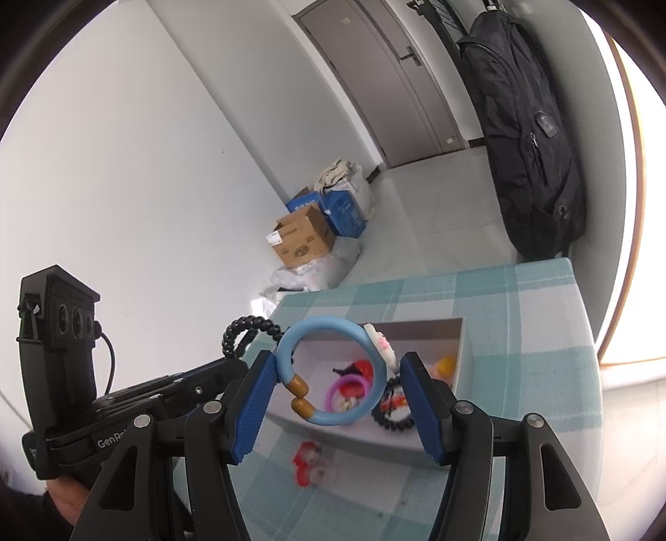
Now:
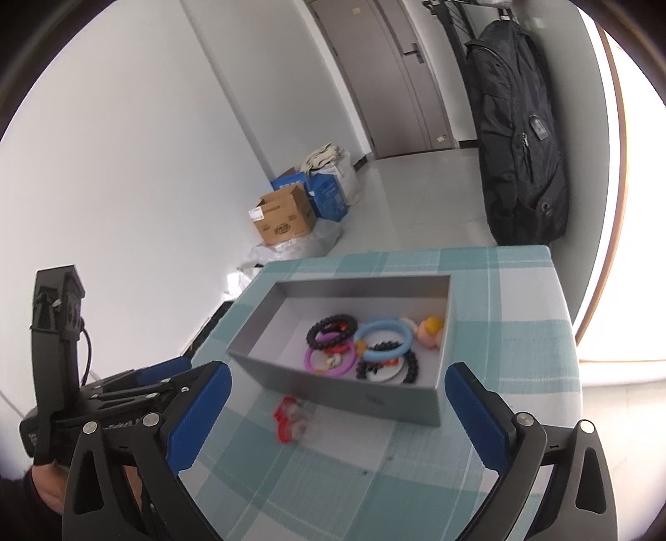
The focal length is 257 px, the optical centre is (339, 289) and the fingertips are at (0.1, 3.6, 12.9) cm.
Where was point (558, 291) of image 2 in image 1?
[581, 313]
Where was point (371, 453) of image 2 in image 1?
[386, 497]
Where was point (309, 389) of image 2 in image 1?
[327, 435]
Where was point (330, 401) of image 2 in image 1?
[347, 447]
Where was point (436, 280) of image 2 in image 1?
[448, 323]
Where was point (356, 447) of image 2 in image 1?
[372, 491]
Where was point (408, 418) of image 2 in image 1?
[422, 463]
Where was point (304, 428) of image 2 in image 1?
[322, 473]
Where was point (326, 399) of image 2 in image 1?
[343, 445]
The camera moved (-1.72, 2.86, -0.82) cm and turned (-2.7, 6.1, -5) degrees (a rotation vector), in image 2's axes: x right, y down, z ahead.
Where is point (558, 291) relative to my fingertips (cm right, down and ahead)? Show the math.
Same point in image 1: (581, 313)
Lens distortion: too large to triangulate
Depth ~ 18.4 cm
Right of the camera ~ 21.5 cm
Down from the camera ~ 0.3 cm
Offset = (right, down, depth) - fingertips = (21.5, 0.3, 18.4) - (0.1, 3.6, 12.9) = (21.4, -3.3, 5.5) cm
Between the fingers? no
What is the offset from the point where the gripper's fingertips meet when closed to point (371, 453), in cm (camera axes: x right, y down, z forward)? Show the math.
Same point in image 1: (386, 497)
Lens distortion: too large to triangulate
Depth ~ 15.8 cm
Right of the camera ~ 2.3 cm
Down from the camera ~ 12.0 cm
Offset = (right, down, depth) - fingertips = (2.3, 12.0, 15.8) - (0.1, 3.6, 12.9) = (2.2, 8.4, 2.9) cm
Between the fingers? no
